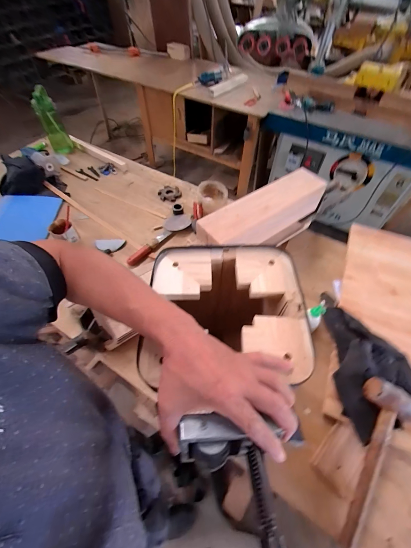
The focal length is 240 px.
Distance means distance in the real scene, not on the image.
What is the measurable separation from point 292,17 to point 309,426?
2.502m

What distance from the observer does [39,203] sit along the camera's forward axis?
99.8cm

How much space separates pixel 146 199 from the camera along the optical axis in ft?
3.452

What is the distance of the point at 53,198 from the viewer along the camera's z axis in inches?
39.56

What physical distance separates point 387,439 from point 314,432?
14.6 centimetres

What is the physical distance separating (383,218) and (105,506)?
205.5 centimetres

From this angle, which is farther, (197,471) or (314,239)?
(197,471)

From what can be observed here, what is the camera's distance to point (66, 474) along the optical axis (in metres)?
0.227

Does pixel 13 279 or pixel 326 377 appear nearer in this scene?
pixel 13 279

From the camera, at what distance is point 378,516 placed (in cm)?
50.0

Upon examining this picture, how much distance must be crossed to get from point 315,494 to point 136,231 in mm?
930

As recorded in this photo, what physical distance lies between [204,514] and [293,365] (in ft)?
4.040

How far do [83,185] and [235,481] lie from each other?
1.463m

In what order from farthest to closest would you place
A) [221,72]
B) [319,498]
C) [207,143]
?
[207,143] > [221,72] > [319,498]

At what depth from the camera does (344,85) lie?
156.5 cm

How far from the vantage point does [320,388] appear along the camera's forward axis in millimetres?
646

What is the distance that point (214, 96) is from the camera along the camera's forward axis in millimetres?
1658

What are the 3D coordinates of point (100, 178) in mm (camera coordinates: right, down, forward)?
(-482, -437, 1109)

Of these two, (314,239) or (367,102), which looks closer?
(314,239)

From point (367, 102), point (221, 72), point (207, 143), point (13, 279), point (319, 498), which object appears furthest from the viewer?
point (207, 143)

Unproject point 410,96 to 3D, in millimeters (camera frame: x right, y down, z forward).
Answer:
(1276, -1104, 1500)

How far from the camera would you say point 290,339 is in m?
0.342

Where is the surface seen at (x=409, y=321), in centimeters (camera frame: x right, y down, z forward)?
(60.2, 14.0, 71.2)
